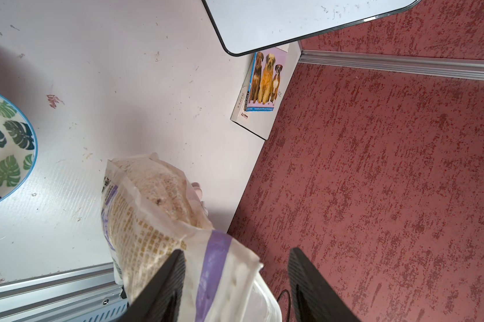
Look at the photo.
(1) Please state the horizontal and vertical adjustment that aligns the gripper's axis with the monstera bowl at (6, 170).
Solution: Left by 23.7 cm, down by 2.2 cm
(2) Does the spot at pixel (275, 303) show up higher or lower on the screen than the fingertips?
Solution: Lower
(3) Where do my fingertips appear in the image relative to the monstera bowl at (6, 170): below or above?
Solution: Below
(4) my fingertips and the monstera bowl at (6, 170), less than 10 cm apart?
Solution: Nope
